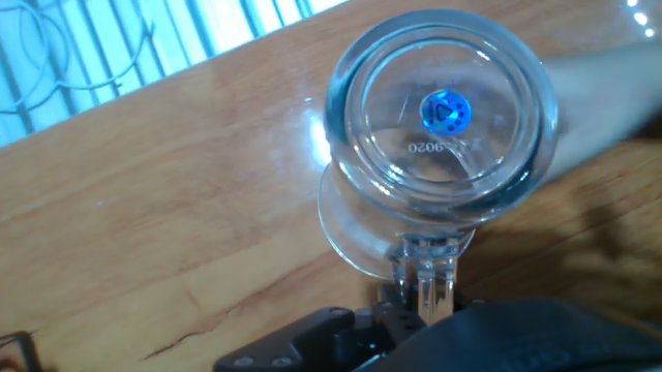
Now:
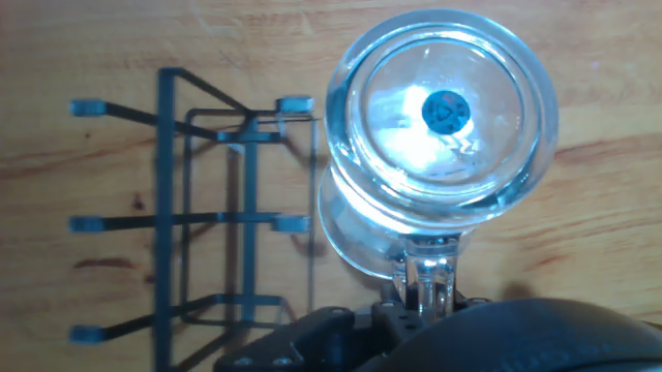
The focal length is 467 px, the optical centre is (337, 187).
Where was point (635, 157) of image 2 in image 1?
[332, 274]
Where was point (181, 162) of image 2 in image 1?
out of view
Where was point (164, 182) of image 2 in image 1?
out of view
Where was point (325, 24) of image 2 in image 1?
[3, 237]
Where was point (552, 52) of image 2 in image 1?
[223, 197]
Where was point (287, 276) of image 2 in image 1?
out of view
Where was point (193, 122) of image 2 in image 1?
out of view
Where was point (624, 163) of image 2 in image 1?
[324, 283]
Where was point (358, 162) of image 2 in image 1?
moved
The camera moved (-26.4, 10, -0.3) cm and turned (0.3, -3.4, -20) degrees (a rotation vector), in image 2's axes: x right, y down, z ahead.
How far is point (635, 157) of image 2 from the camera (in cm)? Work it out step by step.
Same point in image 1: (332, 274)
Lens distortion: small
Without the rotation = (332, 274) rotated by (-0.3, 3.4, 20) degrees = (329, 274)
Parallax in x = 329 - 635 = -306 px
Pixels from centre = 329 - 337 = -8 px
Depth = (focal length · move right - pixels from centre · move ahead) / parallax = (467 · (-26.4) - (-8) · (-0.3)) / (-306) = (-12328.8 - 2.4) / (-306) = -12331.2 / (-306) = 40.3 cm
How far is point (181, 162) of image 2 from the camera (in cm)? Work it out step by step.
Same point in image 1: out of view, so can't triangulate
Depth by eye ≈ 45.7 cm
